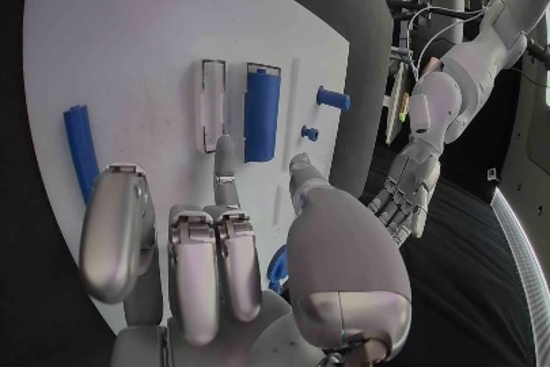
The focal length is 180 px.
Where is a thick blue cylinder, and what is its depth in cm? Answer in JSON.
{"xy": [264, 91], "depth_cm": 13.2}
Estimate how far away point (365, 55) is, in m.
0.345
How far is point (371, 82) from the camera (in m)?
0.416
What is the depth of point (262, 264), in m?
0.267
